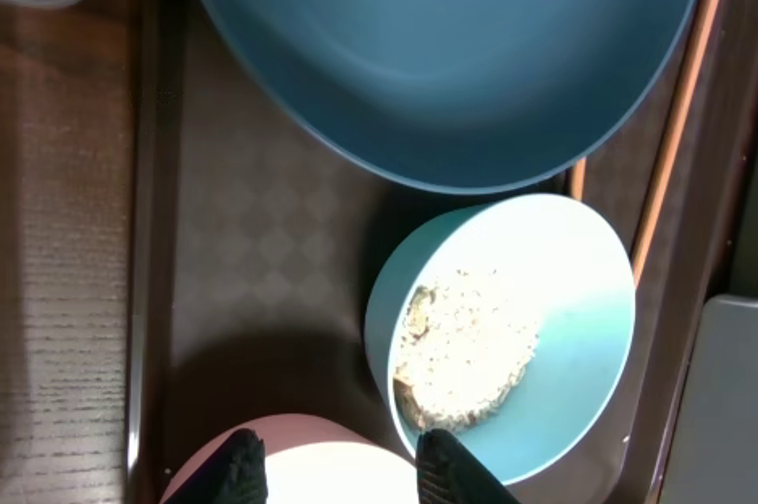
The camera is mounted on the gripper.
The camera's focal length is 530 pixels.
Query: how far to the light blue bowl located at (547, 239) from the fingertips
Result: Around 6 inches to the light blue bowl located at (547, 239).
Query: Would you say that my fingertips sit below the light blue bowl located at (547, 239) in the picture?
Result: Yes.
